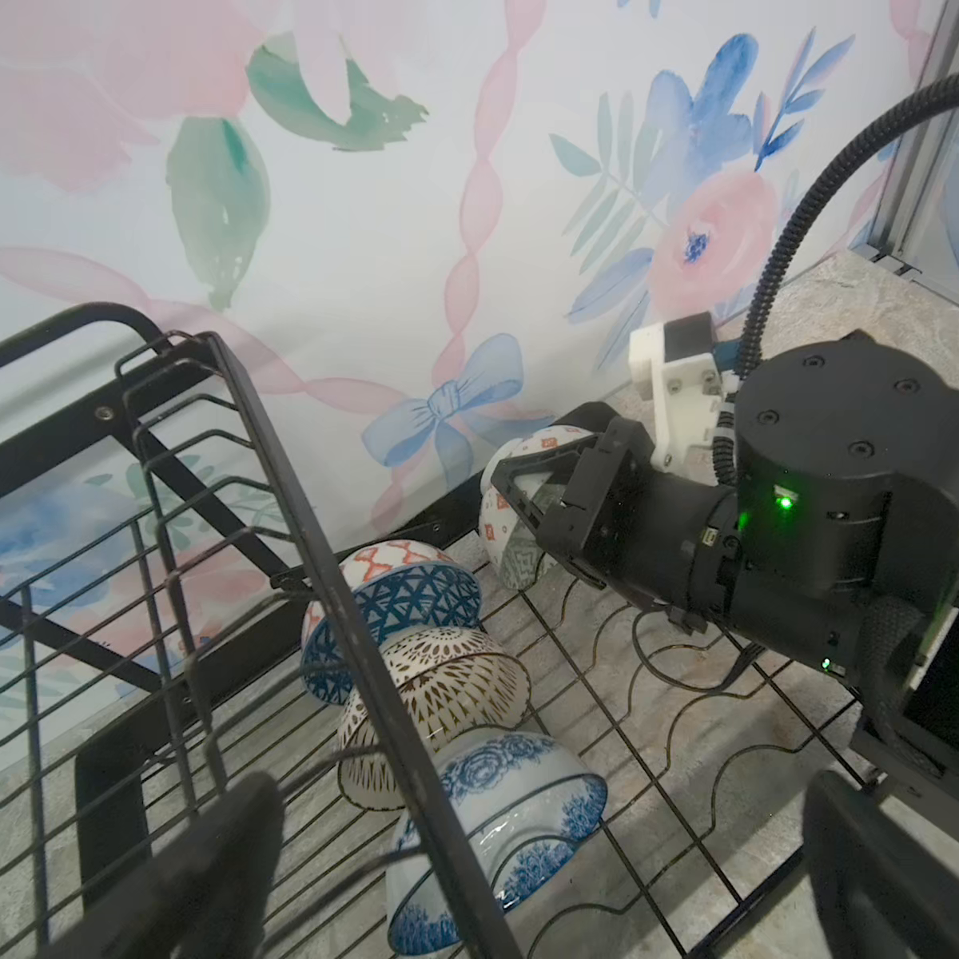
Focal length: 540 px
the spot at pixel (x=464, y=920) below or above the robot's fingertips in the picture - Below.
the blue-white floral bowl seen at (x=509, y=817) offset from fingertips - 1 centimeter left, 13 centimeters down, 8 centimeters forward.
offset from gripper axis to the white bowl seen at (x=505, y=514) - Move 2 centimeters left and 7 centimeters down.
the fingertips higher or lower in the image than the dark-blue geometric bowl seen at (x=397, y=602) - Lower.
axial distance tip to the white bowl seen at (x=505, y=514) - 22 centimeters.
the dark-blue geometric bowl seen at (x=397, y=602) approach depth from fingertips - 18 centimeters.
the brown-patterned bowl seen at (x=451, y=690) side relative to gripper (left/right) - Left.
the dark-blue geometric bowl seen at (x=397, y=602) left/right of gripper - Left.
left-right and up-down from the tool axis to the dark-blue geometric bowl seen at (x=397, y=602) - You'd move 8 centimeters left and 10 centimeters down.
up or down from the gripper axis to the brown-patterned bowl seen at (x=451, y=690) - Shift down.
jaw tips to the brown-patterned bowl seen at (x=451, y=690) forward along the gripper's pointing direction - 14 centimeters.
